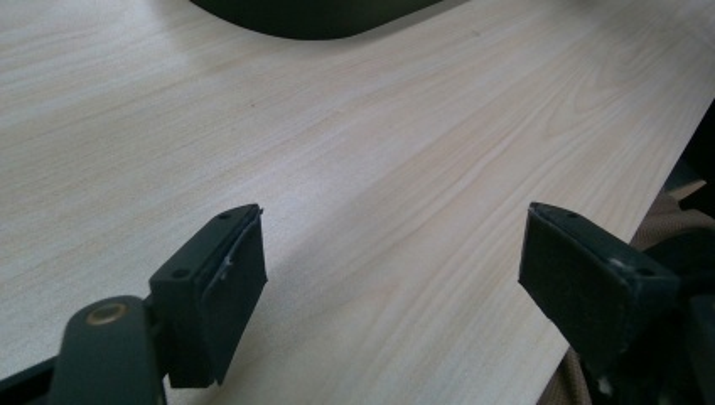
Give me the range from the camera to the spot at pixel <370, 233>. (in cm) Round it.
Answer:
About 15 cm
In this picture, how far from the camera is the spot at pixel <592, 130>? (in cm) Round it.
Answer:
About 23 cm
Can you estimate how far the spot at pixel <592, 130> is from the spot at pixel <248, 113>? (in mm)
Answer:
About 210 mm
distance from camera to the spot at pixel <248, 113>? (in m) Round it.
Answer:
About 0.16 m
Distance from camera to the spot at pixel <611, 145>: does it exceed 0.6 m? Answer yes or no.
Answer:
No
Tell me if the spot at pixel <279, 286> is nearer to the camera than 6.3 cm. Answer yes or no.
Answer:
No
